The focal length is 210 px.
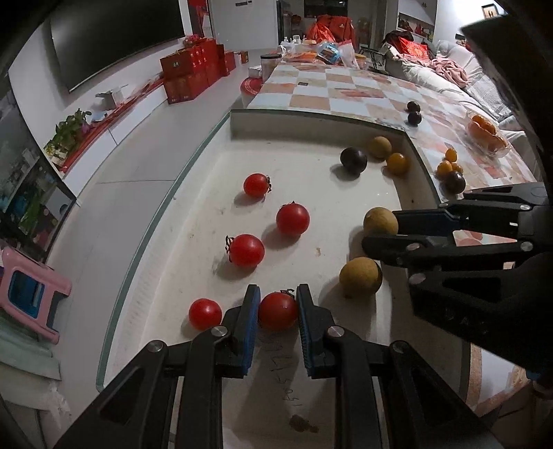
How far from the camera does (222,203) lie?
177 mm

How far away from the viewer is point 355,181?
188mm

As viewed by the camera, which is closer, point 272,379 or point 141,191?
point 272,379

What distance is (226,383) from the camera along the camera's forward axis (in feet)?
0.331

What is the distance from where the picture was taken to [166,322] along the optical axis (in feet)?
0.401

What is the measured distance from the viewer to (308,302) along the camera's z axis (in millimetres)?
103

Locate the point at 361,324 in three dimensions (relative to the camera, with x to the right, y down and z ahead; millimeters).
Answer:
(52, 55, 118)

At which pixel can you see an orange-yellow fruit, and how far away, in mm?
(396, 162), 188 mm

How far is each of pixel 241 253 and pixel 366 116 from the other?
29.6 centimetres

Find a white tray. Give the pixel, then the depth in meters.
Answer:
(276, 155), 0.212 meters

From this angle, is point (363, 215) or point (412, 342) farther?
point (363, 215)

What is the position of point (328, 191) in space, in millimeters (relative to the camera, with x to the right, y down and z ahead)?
(44, -40, 181)

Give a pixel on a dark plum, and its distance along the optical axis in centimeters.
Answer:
(353, 160), 18.0 centimeters

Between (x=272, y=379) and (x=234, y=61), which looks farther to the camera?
(x=234, y=61)

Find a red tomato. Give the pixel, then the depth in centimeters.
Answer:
(279, 311), 10.7 centimeters

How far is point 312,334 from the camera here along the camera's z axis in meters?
0.079

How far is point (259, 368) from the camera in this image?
10.6 cm

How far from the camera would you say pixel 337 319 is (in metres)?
0.121

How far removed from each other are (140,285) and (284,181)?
0.146 metres

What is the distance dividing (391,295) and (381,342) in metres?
0.034

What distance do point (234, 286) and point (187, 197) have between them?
0.286ft
